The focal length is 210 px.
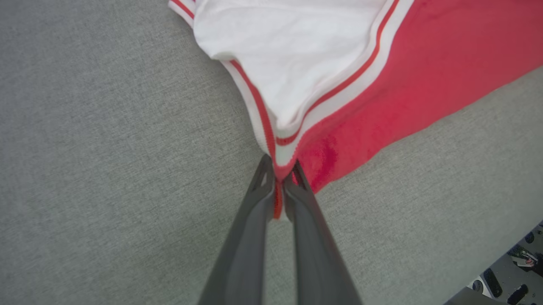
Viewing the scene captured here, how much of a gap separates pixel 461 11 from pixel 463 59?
43 mm

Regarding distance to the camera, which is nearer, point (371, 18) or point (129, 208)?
point (129, 208)

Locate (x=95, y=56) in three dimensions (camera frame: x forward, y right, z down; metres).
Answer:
(0.135, -0.120, -0.061)

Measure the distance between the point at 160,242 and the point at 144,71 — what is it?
11.2 centimetres

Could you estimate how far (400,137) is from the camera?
0.490 ft

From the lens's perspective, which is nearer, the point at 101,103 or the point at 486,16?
the point at 101,103

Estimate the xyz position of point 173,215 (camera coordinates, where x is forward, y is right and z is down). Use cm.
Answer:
(12.9, -6.2, 4.4)

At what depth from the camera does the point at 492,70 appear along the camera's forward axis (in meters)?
0.16

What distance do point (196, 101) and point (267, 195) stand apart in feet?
0.30

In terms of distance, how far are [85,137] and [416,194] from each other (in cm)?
23.0

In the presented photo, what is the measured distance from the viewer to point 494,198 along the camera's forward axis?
160 millimetres

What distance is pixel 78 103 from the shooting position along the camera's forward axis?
0.13m

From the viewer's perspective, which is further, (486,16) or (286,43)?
(486,16)

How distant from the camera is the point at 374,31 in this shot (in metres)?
0.14

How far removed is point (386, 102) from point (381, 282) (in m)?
0.13

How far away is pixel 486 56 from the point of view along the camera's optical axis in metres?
0.16

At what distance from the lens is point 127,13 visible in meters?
0.14

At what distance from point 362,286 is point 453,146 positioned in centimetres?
12.5

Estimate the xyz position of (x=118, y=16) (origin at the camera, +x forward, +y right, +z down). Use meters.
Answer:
(0.141, -0.109, -0.092)

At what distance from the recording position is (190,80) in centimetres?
13.8

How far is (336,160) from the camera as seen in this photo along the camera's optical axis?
14.2 cm
